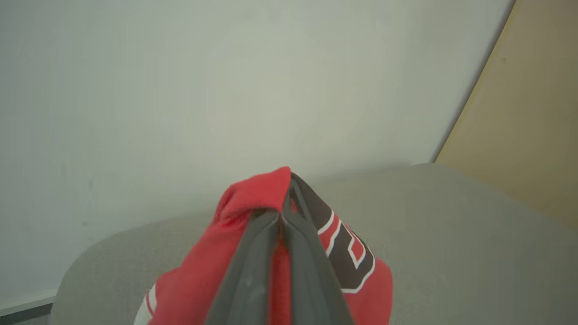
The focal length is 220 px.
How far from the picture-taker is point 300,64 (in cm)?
39.0

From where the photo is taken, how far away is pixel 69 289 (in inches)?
9.32

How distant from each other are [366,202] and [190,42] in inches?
14.56

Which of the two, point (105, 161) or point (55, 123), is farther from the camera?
point (105, 161)

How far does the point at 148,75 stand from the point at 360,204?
0.381 meters

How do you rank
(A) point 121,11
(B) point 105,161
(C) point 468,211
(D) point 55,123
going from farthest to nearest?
(C) point 468,211, (B) point 105,161, (D) point 55,123, (A) point 121,11

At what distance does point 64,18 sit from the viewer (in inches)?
9.09

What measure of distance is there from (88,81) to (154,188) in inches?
7.35

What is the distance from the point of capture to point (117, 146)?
32.7 centimetres

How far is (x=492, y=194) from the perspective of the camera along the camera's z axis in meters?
0.457

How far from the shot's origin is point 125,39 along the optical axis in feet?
0.864

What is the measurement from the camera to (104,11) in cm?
24.1

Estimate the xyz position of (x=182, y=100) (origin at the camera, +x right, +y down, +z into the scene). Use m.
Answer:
(-0.164, -0.120, 0.332)

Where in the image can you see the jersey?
(244, 203)

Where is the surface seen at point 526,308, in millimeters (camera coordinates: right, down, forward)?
(299, 164, 258)

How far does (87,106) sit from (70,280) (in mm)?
223

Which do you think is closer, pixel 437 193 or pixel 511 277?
pixel 511 277

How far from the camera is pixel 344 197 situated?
0.402 m
